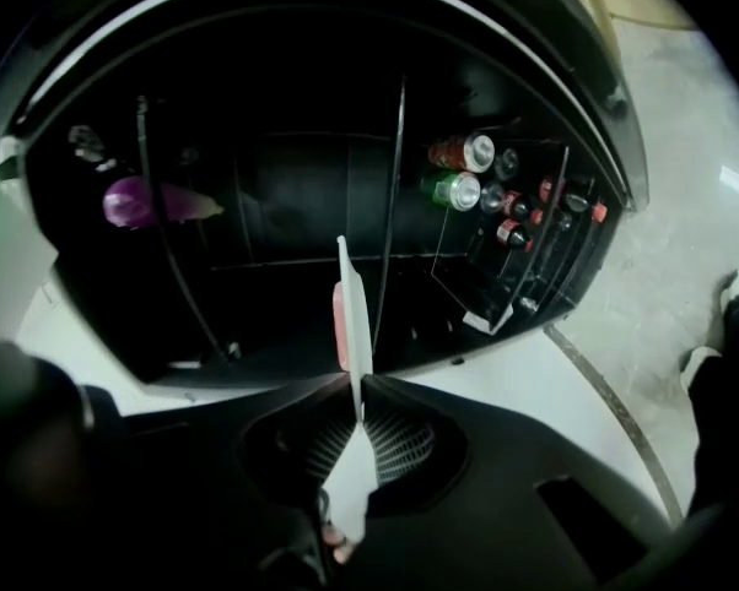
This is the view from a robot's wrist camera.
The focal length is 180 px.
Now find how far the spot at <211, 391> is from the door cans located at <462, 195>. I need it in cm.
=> 46cm
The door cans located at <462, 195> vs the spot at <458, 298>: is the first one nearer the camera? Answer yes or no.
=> yes
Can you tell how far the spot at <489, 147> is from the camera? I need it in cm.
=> 20cm
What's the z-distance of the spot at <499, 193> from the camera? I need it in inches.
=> 10in
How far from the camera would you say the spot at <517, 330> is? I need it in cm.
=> 31cm
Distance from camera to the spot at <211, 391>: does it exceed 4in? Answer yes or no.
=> yes
